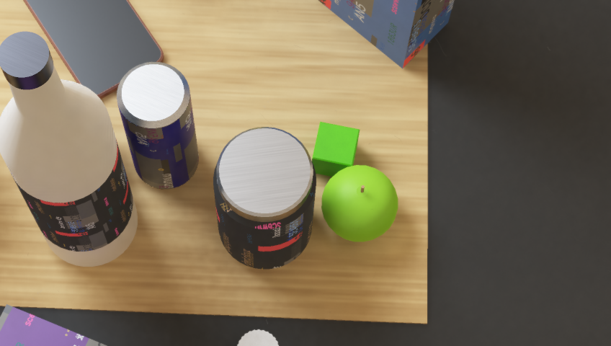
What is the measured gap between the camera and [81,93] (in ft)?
2.745

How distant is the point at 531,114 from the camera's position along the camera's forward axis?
107.7 cm

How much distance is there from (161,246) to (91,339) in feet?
0.310

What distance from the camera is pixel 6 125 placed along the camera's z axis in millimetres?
832

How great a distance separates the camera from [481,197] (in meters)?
1.049

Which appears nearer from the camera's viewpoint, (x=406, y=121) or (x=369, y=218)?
(x=369, y=218)

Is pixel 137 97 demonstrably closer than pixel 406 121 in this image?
Yes

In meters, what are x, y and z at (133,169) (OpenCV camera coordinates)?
(-0.140, -0.003, 1.048)

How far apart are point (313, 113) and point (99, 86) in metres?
0.179

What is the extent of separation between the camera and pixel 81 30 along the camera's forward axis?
3.554 feet

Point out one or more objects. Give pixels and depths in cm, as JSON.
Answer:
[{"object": "can", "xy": [158, 124], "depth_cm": 92.0}, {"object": "jar", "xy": [264, 197], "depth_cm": 90.9}]

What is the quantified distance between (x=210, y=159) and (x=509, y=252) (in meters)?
0.254

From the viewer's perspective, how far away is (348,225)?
0.990 m

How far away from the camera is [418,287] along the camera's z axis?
1.018 metres

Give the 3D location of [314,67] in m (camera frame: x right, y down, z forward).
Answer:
(0.008, -0.089, 1.086)

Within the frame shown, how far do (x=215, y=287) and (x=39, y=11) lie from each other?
285mm

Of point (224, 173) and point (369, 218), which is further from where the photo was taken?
point (369, 218)

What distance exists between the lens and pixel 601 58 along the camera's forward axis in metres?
1.098
